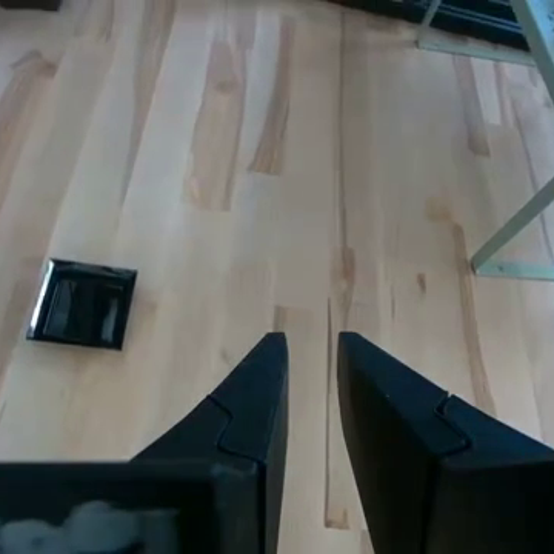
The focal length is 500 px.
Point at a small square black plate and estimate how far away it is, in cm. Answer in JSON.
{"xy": [82, 308], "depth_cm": 35.0}
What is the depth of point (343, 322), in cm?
39.9
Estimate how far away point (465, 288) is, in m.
0.44
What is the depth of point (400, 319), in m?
0.41
